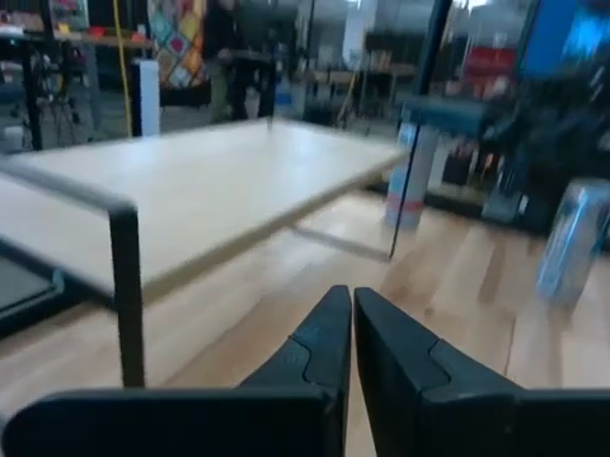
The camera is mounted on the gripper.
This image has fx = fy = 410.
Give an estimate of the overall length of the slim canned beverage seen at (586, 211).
15 cm
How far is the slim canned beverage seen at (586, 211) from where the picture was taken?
44 cm
